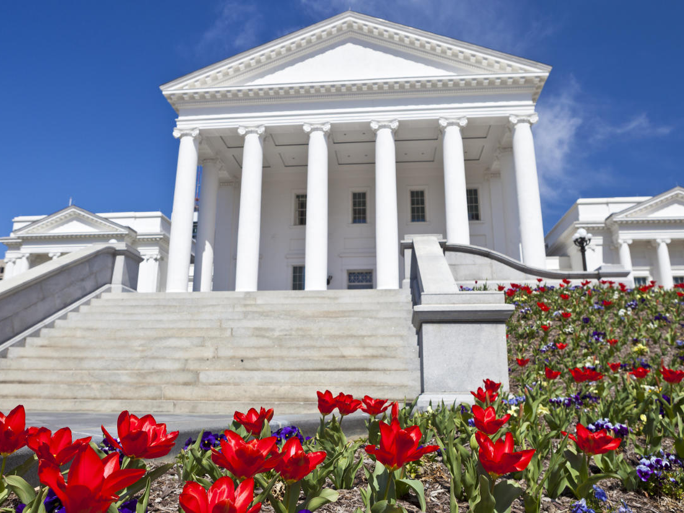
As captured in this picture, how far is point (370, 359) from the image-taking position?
8617 mm

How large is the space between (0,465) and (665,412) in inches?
213

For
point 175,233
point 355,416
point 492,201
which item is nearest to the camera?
point 355,416

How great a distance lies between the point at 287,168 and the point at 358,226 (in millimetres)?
5830

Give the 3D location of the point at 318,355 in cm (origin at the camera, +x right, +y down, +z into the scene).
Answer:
(-41, 176, 882)

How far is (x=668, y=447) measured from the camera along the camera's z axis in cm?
440

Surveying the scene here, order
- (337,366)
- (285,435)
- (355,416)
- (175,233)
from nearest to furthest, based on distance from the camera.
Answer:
(285,435)
(355,416)
(337,366)
(175,233)

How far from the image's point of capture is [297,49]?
25281 mm

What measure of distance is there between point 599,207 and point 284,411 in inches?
1621

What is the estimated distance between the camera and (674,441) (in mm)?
4028

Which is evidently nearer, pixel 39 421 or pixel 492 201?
pixel 39 421

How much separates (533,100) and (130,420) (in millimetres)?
25339

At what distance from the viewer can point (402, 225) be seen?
30.7 metres

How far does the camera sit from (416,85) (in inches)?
931

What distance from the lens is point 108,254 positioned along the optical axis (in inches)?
528

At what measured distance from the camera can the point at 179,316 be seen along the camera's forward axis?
36.7 feet

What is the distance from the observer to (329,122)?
24.0 metres

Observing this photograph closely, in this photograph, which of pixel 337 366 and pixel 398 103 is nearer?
pixel 337 366

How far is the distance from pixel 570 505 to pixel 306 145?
26.1 meters

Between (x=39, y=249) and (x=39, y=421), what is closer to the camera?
(x=39, y=421)

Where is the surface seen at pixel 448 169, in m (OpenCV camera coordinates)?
(4.83, -3.96, 22.61)

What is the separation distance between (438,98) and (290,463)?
942 inches

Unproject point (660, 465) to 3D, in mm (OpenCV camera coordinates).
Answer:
(2057, 1352, 3217)
